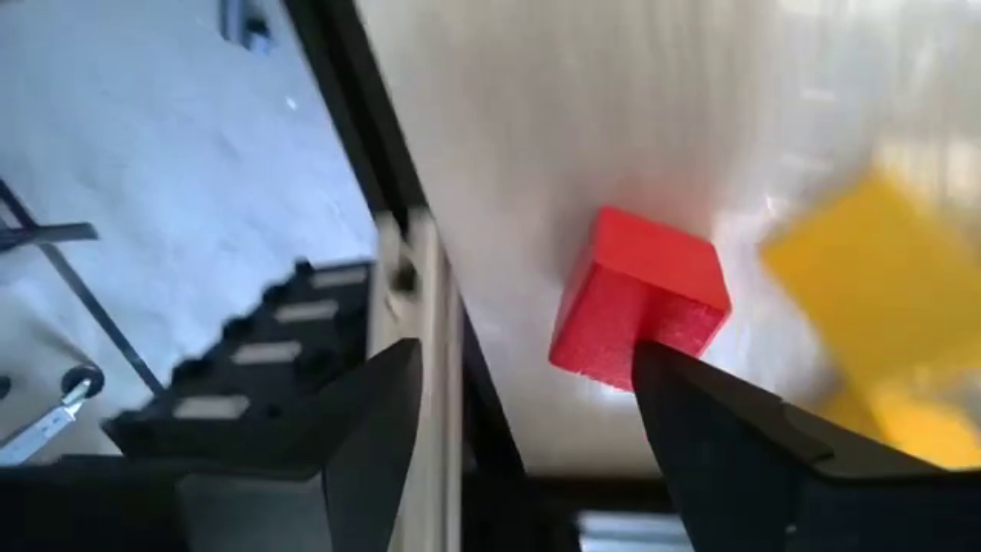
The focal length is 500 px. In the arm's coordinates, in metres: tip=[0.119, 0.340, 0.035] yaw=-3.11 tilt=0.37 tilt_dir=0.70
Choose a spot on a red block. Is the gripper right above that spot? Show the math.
Red block: at (646, 293)
Where the gripper would land: (546, 331)
Offset right in the image ≈ 0.020 m
Offset up in the image ≈ 0.017 m
Image right, in the arm's axes = (cos(yaw), sin(yaw)) = (cos(-3.11), sin(-3.11)) = (-1.000, -0.032)
Image up, in the arm's axes = (-sin(yaw), cos(yaw)) = (0.032, -1.000)
Move = offset right · image right + offset up · image up = 0.020 · (-1.000, -0.032) + 0.017 · (0.032, -1.000) = (-0.019, -0.018) m
Target = tip + move = (0.119, 0.340) + (-0.019, -0.018) = (0.100, 0.322) m
Length of the move = √((-0.019)² + (-0.018)²) = 0.026 m
Lined up (within 0.02 m)? 0.026 ≥ 0.02, so no
